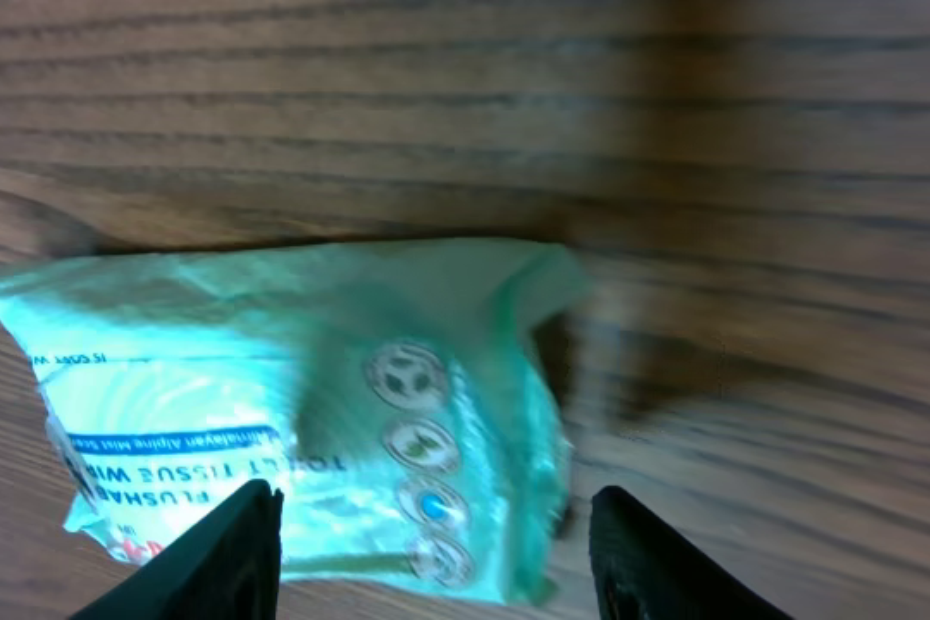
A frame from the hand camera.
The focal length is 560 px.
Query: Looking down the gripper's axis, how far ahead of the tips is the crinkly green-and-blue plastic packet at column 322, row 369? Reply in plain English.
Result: Something like 1 cm.
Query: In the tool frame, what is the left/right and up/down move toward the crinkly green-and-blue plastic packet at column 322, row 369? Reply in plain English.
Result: Shift 2 cm to the left and 2 cm up.
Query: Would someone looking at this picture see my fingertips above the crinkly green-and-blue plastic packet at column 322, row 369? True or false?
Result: False.
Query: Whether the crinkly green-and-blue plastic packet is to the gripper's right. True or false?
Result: false
